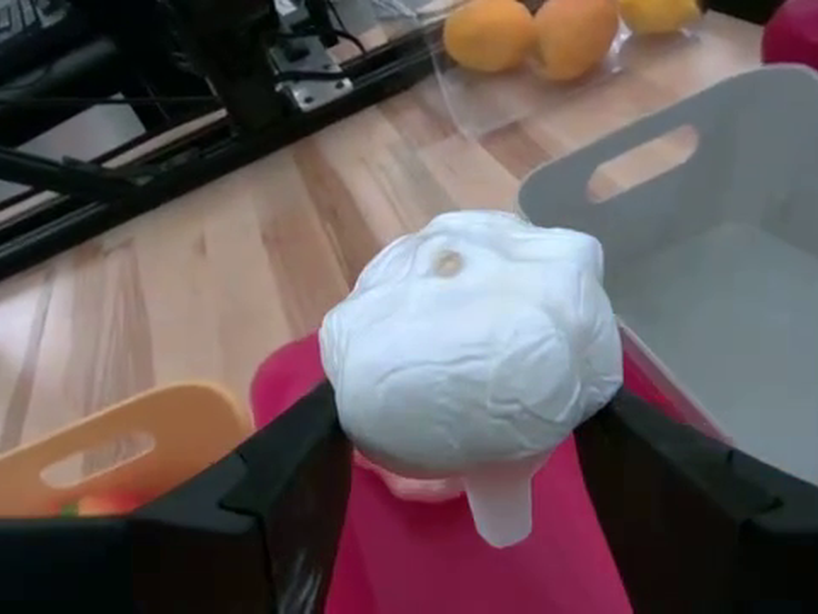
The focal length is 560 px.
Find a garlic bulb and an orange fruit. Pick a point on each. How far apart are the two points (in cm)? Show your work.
Garlic bulb: pixel (467, 338), depth ≈ 8.5 cm
Orange fruit: pixel (501, 41), depth ≈ 42.6 cm
Gap across the image ≈ 22.1 cm
Depth gap = 42.6 − 8.5 = 34.1 cm
Distance = √(gap across the image² + depth gap²) = √(22.1² + 34.1²) = 40.6 cm
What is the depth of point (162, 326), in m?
0.37
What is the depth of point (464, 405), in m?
0.08
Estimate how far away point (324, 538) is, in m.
0.08
